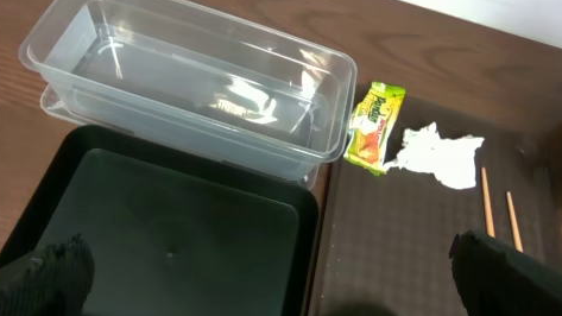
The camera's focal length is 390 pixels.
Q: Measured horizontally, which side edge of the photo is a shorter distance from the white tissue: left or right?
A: right
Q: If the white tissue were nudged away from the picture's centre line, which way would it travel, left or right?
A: right
